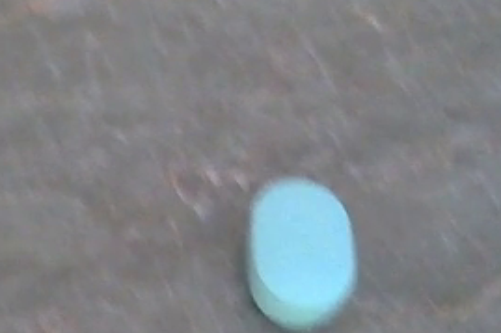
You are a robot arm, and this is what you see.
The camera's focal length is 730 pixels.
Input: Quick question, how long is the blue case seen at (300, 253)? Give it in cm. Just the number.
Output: 6.2
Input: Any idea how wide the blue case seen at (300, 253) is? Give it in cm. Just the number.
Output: 4.3
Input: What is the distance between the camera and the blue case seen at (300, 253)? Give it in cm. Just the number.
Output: 28.4
